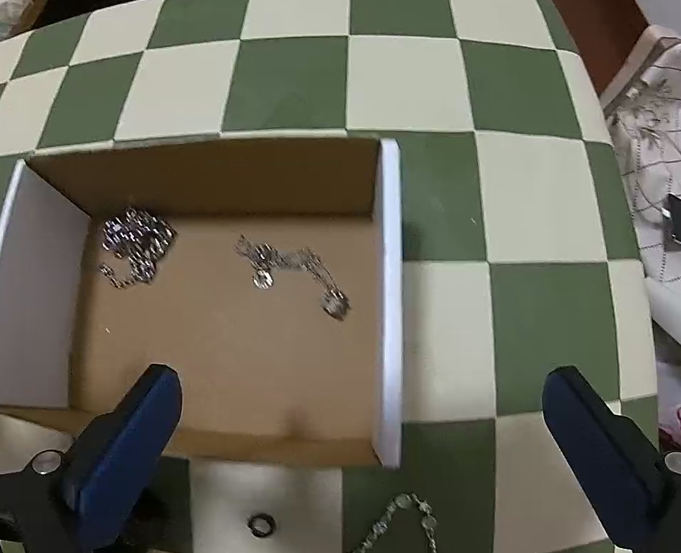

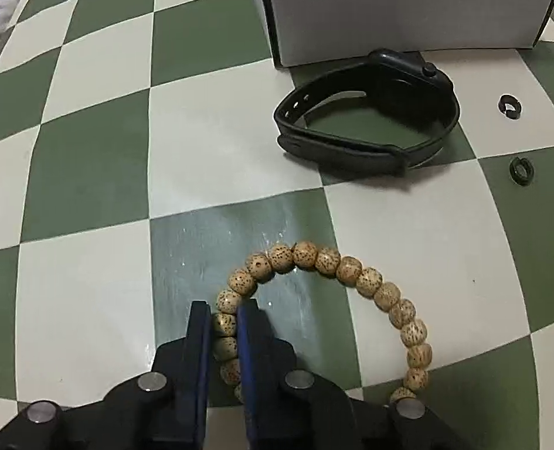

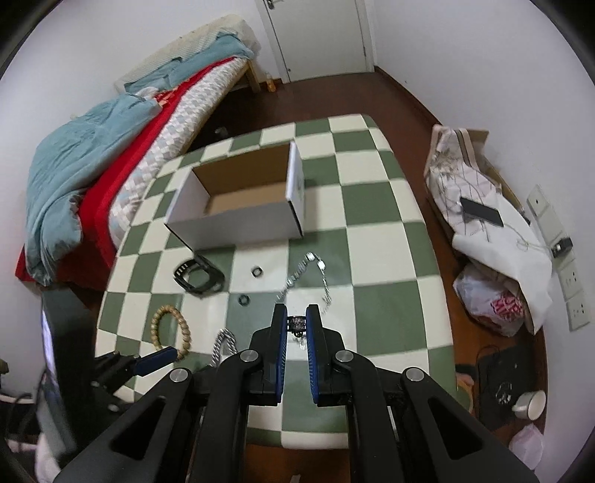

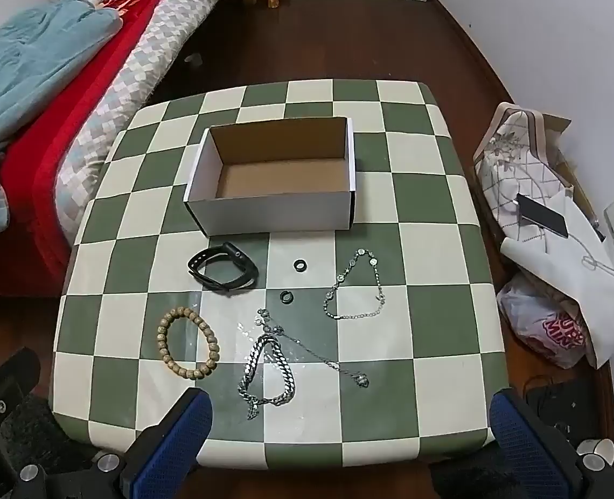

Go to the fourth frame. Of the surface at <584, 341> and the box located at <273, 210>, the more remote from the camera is the surface at <584, 341>.
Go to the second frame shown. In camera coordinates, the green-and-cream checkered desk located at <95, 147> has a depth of 16.8 centimeters.
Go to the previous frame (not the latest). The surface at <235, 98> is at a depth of 192.1 centimeters.
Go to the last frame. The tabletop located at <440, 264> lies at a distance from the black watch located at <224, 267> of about 24.9 centimeters.
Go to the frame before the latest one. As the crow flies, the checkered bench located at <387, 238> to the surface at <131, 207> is 59.7 centimeters.
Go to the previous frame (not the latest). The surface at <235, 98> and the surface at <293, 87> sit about 62.9 centimeters from each other.
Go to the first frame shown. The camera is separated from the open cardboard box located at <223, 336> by 21.6 centimeters.
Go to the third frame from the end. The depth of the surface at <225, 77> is 17.7 centimeters.
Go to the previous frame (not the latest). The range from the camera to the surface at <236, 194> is 37.6 centimeters.
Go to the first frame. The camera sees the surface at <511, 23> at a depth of 26.7 centimeters.
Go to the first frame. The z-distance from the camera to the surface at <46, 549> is 4.7 centimeters.
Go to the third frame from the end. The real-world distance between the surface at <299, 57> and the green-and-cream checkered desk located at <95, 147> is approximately 11.6 centimeters.
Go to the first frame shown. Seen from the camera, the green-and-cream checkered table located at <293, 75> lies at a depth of 25.7 centimeters.
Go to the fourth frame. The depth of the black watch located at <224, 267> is 38.1 centimeters.
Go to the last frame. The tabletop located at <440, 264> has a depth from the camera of 35.9 centimeters.
